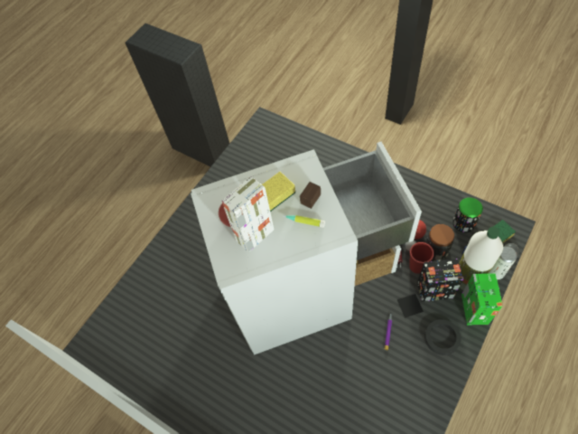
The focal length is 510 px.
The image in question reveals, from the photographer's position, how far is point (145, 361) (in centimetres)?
156.1

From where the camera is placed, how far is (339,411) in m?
1.442

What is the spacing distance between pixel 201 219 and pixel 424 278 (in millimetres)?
712

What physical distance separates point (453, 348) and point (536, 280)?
1137 mm

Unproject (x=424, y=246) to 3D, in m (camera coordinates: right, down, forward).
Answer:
(0.424, 0.092, 1.582)

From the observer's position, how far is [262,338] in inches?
57.02

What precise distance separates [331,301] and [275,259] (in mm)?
336

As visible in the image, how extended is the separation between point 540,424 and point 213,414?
1.417 m

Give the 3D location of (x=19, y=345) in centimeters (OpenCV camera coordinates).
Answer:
(-129.2, 61.7, 243.0)

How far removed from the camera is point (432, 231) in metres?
1.590

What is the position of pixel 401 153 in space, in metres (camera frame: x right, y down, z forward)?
(0.625, -0.354, 2.820)

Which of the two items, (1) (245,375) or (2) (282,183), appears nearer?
(2) (282,183)

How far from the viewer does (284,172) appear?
4.062 feet

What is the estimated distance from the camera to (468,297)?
151.2cm

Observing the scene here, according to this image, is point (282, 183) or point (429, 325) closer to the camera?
point (282, 183)

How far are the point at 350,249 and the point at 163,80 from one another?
1604 mm

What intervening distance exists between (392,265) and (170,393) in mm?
756

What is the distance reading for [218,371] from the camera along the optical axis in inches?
60.16

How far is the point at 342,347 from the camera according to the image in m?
1.534

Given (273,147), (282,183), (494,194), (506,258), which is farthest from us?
(494,194)

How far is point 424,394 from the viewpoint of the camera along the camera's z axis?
56.97 inches

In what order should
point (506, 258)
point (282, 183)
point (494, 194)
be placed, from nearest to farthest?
point (282, 183)
point (506, 258)
point (494, 194)
